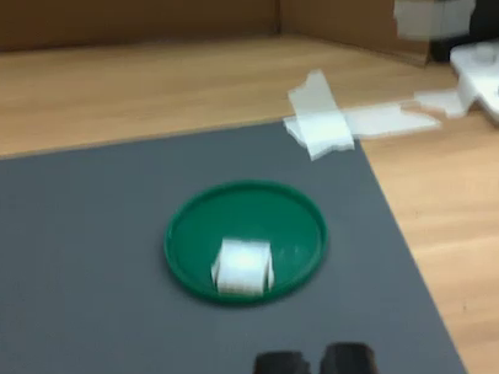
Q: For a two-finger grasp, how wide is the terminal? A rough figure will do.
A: 3 cm
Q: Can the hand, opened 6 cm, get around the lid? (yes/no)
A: no
